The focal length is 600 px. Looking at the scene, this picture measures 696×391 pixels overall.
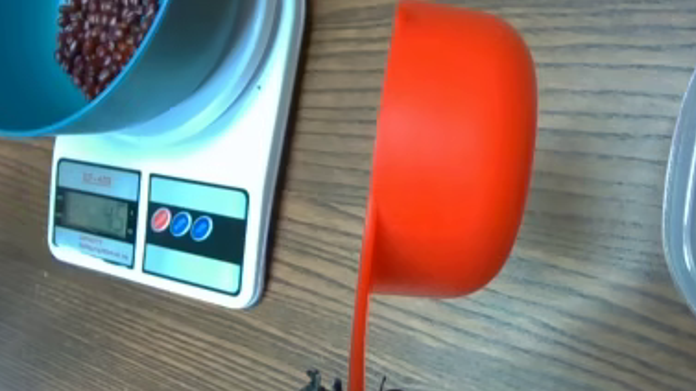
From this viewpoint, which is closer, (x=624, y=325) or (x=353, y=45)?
(x=624, y=325)

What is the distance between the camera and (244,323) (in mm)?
322

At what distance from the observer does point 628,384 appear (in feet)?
0.782

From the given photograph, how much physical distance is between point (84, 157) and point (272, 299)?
143 millimetres

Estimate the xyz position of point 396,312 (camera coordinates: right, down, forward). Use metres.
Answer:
(0.023, 0.056, 0.285)

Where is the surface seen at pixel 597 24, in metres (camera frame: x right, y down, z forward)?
(0.109, -0.075, 0.257)

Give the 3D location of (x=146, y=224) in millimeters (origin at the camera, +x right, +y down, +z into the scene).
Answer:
(-110, 16, 334)

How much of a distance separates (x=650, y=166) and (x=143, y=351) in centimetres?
28.6

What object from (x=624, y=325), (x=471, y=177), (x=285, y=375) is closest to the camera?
(x=471, y=177)

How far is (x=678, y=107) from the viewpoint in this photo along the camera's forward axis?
0.240m

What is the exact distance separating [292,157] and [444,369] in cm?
13.2

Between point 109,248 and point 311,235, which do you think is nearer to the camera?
point 311,235

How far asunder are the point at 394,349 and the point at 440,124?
0.661ft

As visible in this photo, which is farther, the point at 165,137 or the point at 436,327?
the point at 165,137

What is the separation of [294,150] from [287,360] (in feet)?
0.359

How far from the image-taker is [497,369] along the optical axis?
262 mm

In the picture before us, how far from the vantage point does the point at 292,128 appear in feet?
1.050

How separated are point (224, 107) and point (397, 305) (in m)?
0.129

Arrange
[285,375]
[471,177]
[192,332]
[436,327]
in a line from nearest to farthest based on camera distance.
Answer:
[471,177] < [436,327] < [285,375] < [192,332]

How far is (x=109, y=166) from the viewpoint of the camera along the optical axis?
0.346 m

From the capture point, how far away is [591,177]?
252 mm

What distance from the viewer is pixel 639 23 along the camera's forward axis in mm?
250

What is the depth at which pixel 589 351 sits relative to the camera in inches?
9.70
